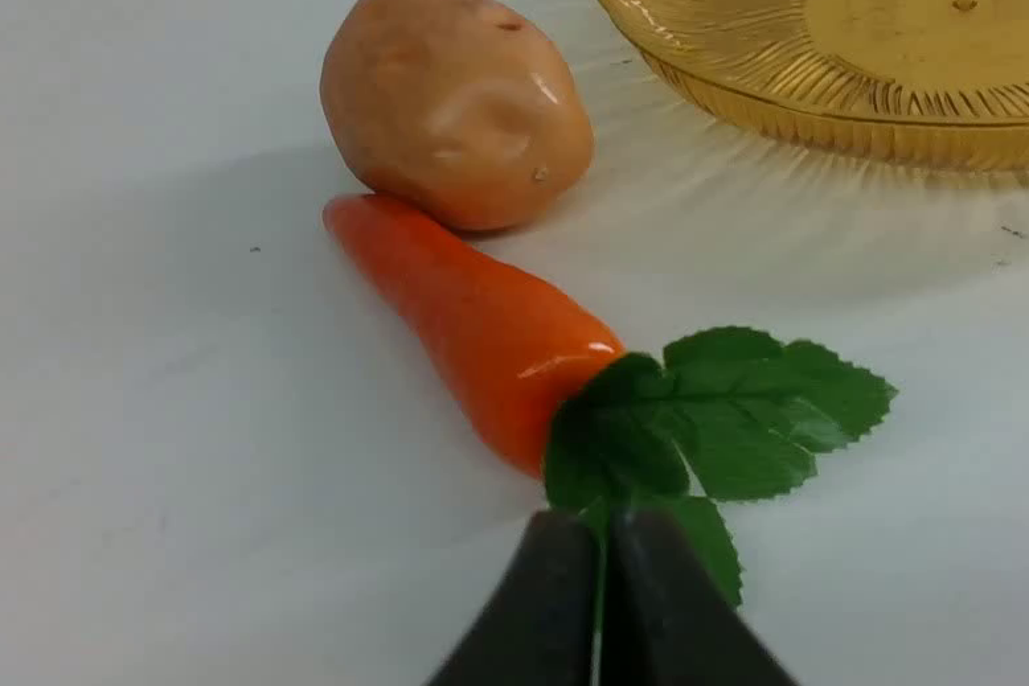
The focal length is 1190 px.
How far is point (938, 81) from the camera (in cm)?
37.8
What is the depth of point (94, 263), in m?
0.376
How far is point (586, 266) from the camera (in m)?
0.341
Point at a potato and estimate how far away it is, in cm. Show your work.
Location: (456, 101)
Endpoints: (331, 44), (587, 170)
Size in pixels = √((587 − 331)² + (170 − 44)²) = 285 px
Actual size ≈ 8.2 cm
Depth = focal length × actual size / size in pixels = 1190 × 8.2 / 285 = 34.2 cm
